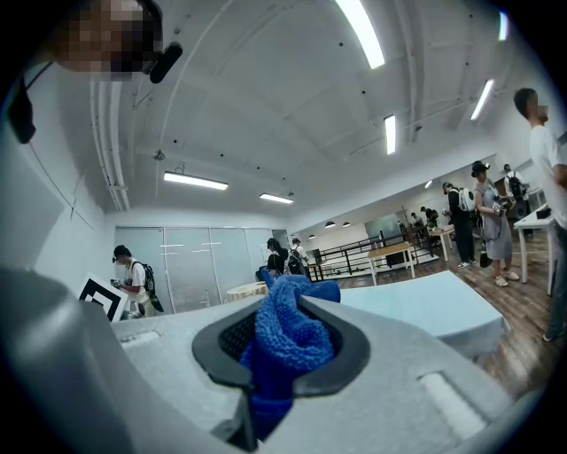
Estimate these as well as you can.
the spot at column 259, row 243 range from camera: 4.23 metres
the spot at column 228, row 141 z distance from camera: 2.37 metres
more distant: the spot at column 372, row 161 or the spot at column 229, row 146: The spot at column 372, row 161
camera range to the spot at column 232, row 197: 3.93 metres
the spot at column 329, row 160 depth: 3.68 metres
